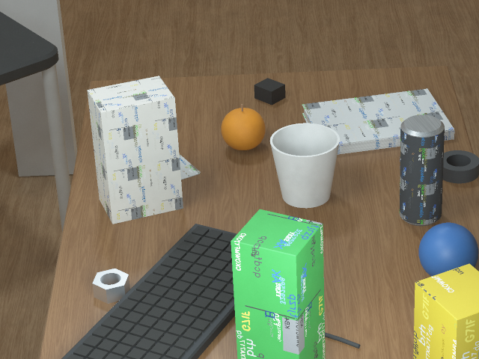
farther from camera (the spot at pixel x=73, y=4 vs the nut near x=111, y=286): spot at pixel x=73, y=4
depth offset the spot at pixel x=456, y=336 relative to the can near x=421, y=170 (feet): -1.0
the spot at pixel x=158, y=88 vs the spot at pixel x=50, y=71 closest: spot at pixel x=158, y=88
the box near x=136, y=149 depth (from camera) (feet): 5.9
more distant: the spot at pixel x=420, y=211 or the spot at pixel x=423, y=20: spot at pixel x=423, y=20
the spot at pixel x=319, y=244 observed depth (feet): 4.8
